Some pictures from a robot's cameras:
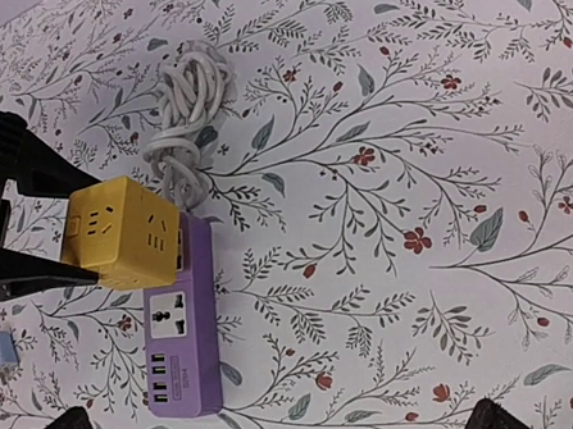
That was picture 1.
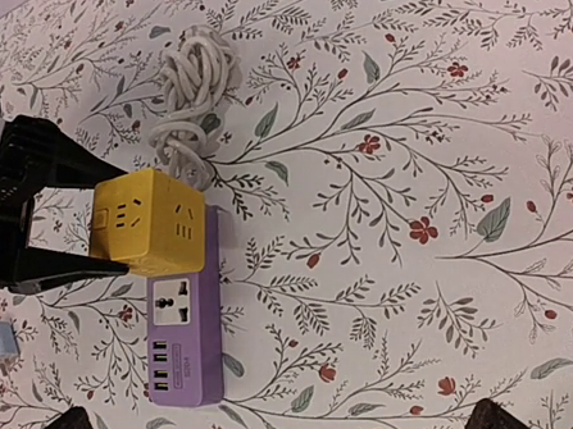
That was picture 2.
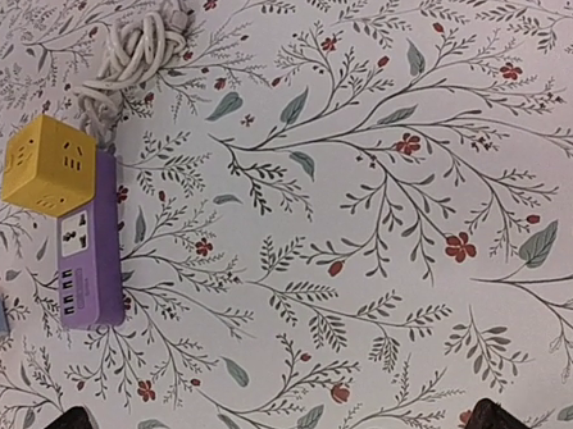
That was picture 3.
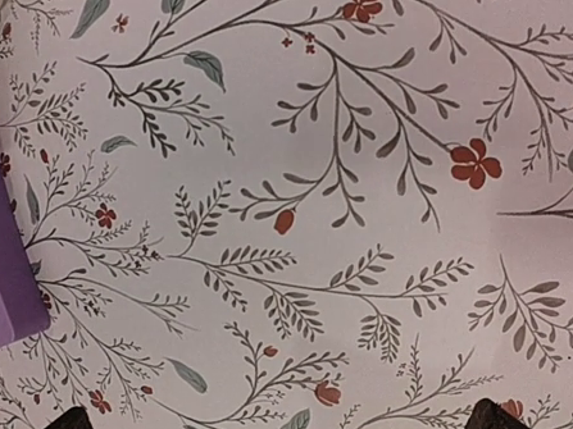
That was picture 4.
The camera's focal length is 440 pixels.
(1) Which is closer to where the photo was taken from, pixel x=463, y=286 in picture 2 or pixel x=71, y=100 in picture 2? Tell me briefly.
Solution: Pixel x=463, y=286 in picture 2 is nearer.
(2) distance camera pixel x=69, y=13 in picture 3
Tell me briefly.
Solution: Approximately 49.5 centimetres.
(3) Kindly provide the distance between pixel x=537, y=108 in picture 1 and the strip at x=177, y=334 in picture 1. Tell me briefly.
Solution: Around 31.4 centimetres, point to point.
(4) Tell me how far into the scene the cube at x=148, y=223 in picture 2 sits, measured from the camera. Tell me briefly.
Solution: Roughly 26.1 centimetres from the viewpoint.
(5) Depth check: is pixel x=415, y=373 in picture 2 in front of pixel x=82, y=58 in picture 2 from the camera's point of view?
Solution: yes
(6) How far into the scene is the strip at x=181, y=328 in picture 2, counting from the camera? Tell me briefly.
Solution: 30.4 centimetres, roughly.
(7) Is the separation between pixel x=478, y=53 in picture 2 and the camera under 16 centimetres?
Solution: no
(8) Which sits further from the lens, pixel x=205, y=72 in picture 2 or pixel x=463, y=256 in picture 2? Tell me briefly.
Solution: My answer is pixel x=205, y=72 in picture 2.
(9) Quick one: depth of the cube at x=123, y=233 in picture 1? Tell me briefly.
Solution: Somewhere near 25.3 centimetres.
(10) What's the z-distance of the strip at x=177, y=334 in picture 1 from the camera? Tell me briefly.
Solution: 30.8 centimetres from the camera.
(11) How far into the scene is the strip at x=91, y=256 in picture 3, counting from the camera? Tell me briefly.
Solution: 32.3 centimetres, roughly.
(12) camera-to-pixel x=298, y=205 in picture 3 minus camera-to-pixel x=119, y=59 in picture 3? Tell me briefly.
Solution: Looks like -5.0 centimetres.
